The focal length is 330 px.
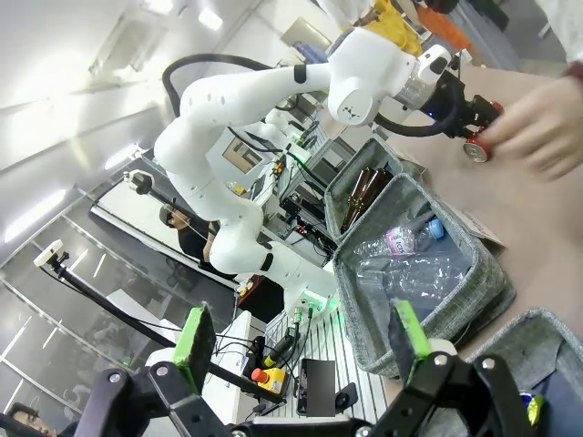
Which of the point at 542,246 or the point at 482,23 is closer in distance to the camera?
the point at 542,246

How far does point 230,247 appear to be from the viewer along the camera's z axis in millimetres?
889

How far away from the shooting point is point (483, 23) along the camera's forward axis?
2.055 metres

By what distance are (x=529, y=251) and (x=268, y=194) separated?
2.072 metres

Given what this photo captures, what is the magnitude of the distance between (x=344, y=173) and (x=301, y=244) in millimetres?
1738

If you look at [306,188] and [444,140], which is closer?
[444,140]

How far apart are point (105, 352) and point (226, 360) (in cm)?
302.5

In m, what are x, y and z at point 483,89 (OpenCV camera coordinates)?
(0.459, -0.327, 0.662)

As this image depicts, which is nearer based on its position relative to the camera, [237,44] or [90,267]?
[90,267]

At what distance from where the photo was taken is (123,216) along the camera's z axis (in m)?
3.652

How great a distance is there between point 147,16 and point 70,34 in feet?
2.807

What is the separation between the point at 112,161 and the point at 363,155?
12.628ft

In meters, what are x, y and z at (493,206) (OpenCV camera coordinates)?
(0.326, -0.031, 0.472)

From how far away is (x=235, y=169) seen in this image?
3487mm

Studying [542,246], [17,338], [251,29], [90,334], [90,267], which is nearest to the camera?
[542,246]

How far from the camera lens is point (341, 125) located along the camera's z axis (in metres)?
2.154

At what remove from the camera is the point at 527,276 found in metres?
0.350

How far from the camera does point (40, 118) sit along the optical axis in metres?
1.886

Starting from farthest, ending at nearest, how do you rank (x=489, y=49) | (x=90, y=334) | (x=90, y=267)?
(x=90, y=267) → (x=90, y=334) → (x=489, y=49)

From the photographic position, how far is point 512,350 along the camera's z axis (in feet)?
0.886

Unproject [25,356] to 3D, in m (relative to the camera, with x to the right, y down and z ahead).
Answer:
(-2.779, 1.364, 2.432)

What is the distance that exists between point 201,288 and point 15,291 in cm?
263.0

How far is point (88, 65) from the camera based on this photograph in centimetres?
201.3
